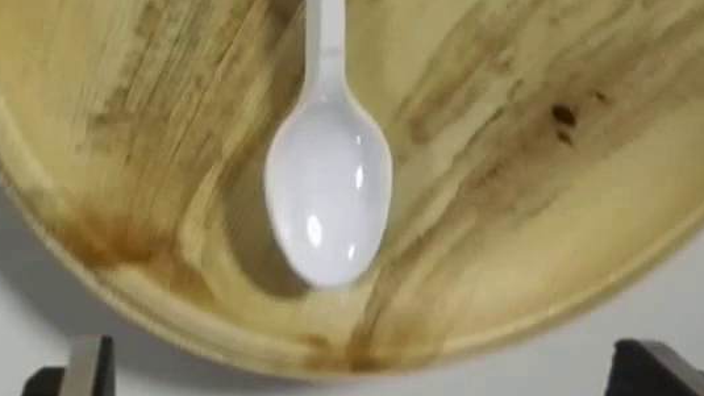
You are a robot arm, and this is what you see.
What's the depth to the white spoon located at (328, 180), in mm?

approximately 293 millimetres

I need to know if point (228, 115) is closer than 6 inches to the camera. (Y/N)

N

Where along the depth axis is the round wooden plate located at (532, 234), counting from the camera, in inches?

approximately 12.8 inches

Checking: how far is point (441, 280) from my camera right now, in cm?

approximately 31.9 centimetres

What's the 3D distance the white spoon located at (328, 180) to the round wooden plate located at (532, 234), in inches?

approximately 2.9 inches

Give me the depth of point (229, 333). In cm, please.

approximately 28.8 centimetres

